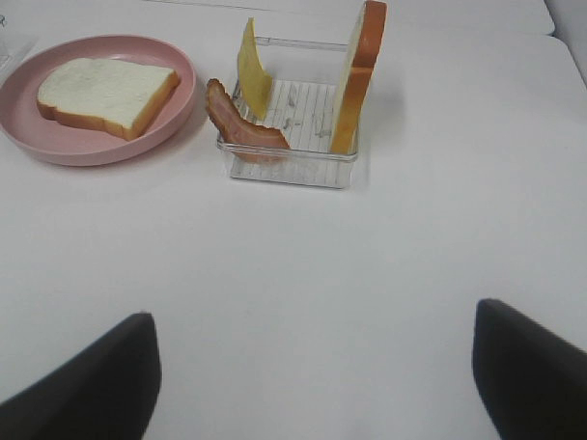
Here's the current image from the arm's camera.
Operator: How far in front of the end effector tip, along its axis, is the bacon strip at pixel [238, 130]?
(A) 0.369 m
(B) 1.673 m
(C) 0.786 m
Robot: (A) 0.369 m
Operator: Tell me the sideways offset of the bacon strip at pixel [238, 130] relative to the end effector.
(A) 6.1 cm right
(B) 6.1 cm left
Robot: (B) 6.1 cm left
